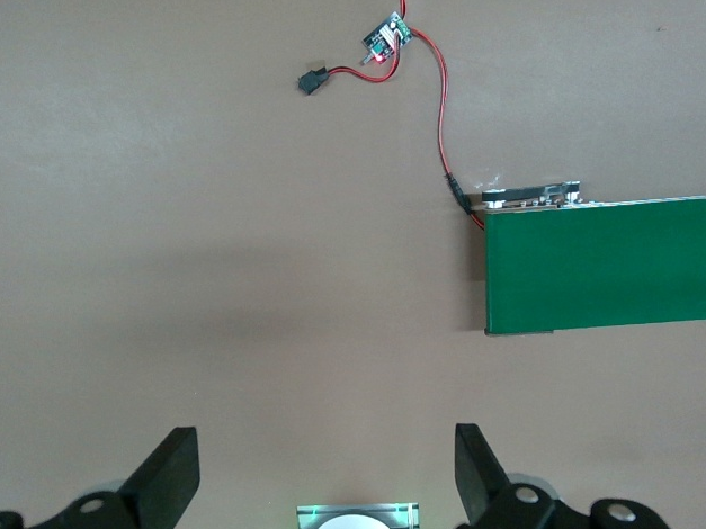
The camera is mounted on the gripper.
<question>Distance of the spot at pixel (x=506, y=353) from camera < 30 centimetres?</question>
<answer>Nope</answer>
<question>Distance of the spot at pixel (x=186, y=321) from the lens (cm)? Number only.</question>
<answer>62.4</answer>
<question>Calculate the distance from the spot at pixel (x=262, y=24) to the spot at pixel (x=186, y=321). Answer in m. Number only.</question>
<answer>0.405</answer>
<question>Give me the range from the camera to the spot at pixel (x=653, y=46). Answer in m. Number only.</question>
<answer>0.517</answer>
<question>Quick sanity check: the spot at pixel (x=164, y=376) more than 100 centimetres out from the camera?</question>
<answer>Nope</answer>
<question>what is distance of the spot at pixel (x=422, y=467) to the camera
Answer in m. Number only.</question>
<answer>0.666</answer>
